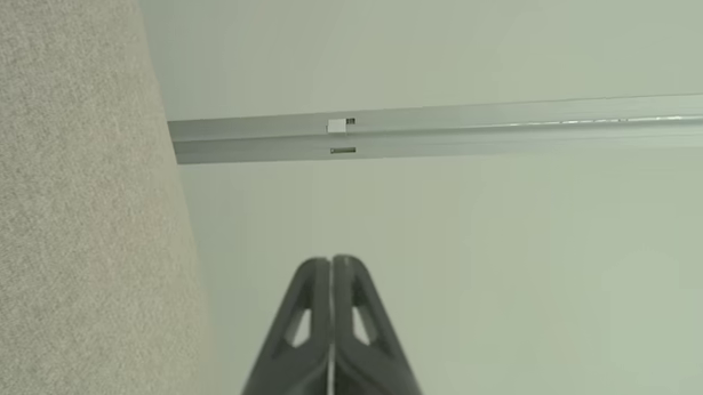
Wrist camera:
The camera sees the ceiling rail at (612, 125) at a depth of 0.750m.
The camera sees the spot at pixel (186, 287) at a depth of 0.439m.
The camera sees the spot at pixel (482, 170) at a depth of 0.787m.
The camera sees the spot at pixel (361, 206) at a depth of 0.823m.
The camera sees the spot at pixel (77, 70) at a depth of 0.277m.
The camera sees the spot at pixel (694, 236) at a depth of 0.822m.
